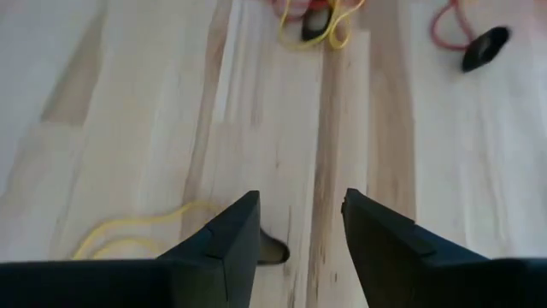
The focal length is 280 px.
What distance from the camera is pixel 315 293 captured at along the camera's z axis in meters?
0.202

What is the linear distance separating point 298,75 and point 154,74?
12.1 cm

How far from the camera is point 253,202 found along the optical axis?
0.294 ft

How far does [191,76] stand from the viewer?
9.06 inches

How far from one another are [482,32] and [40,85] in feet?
1.333

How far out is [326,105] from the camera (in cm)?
24.0

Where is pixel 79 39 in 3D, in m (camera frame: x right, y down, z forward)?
(-0.164, -0.094, 0.225)

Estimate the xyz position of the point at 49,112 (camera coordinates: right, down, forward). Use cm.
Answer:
(-17.4, -3.2, 20.8)

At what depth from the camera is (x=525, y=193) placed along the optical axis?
0.802ft

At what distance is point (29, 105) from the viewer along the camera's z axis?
207mm

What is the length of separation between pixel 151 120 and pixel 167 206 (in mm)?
69

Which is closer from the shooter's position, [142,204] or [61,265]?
[61,265]

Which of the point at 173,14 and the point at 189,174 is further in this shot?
the point at 173,14

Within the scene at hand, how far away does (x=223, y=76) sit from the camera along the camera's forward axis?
0.767ft

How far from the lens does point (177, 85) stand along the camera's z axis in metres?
0.227

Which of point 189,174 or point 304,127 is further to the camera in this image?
point 304,127

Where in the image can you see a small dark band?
[272,251]

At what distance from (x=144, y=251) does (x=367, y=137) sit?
0.195 m
